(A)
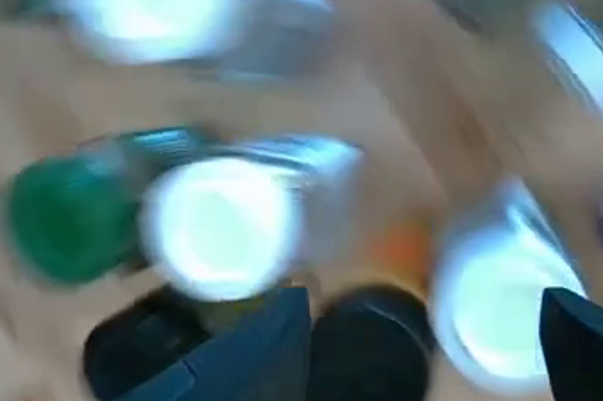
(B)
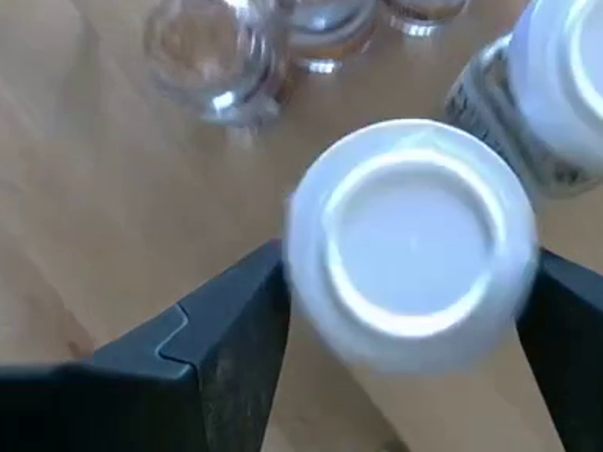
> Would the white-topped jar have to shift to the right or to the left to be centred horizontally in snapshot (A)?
left
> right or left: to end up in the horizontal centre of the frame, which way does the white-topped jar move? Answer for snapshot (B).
left
